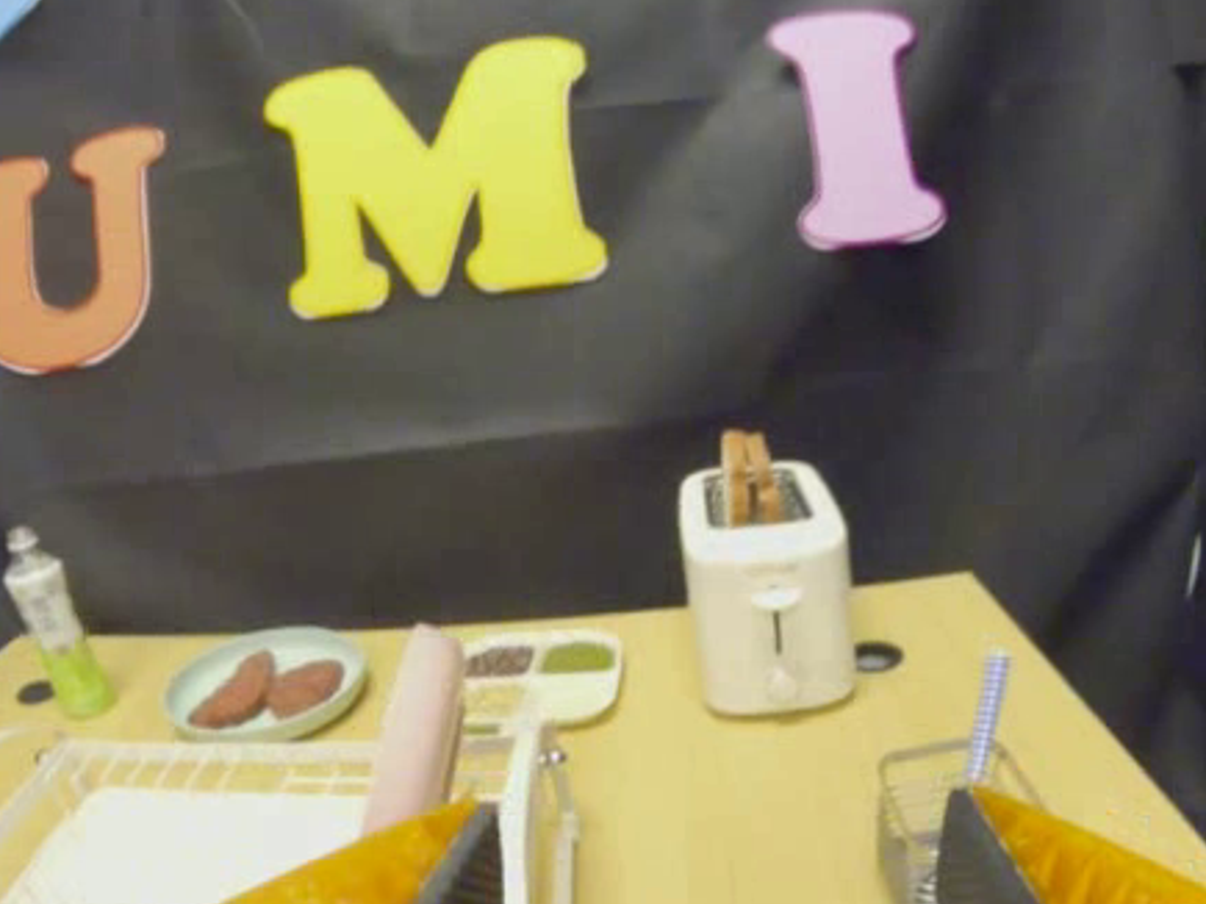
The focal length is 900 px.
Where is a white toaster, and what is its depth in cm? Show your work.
Position in the image: (774, 567)
Opposite edges: (690, 597), (847, 579)
Apparent size = √((847 - 690)² + (597 - 579)²) = 158 px
True size ≈ 11.8 cm
Distance = focal length × true size / apparent size = 900 × 11.8 / 158 = 67.2 cm
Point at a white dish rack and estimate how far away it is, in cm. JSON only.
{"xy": [145, 830], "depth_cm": 47.9}
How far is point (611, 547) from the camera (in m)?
0.985
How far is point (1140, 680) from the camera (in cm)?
111.7
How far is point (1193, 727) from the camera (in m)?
1.061
